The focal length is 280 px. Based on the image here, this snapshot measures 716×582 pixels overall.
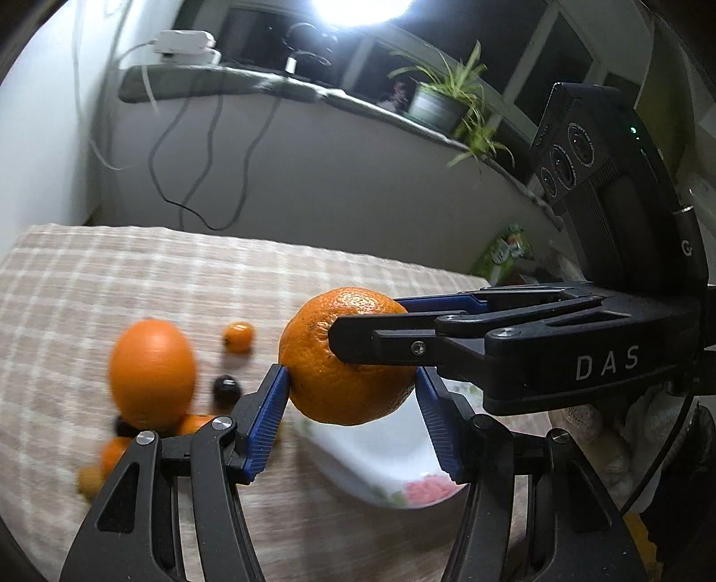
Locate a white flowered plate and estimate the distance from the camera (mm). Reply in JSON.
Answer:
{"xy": [372, 466], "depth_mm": 178}

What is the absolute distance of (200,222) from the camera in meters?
0.54

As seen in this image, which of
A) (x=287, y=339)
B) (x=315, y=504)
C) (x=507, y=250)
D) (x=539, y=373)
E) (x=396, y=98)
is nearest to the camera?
(x=539, y=373)

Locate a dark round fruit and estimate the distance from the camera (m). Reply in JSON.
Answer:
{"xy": [226, 390], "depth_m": 0.173}

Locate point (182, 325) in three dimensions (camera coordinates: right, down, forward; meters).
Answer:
(-0.152, 0.025, 0.210)

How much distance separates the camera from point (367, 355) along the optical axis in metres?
0.10

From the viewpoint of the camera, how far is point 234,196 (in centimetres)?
54.4

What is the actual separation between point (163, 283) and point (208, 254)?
0.07 meters

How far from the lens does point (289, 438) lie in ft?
0.60

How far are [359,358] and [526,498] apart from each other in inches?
11.17

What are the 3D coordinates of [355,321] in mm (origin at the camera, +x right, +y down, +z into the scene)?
(1, 9, 102)

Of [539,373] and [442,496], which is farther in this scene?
[442,496]

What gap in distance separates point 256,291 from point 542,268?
1.23m

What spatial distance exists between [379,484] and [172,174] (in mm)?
612

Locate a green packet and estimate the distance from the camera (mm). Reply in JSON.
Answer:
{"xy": [506, 251], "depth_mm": 837}

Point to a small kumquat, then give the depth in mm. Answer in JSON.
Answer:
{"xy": [238, 337], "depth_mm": 208}

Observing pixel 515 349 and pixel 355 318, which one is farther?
pixel 355 318

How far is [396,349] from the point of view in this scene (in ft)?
0.29

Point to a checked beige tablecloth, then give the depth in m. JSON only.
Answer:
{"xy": [134, 278], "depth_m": 0.216}

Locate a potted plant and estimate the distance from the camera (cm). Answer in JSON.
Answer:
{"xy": [439, 103], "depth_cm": 53.9}

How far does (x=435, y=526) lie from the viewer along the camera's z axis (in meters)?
0.16

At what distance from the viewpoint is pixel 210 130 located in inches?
15.94

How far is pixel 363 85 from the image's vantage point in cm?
101.0
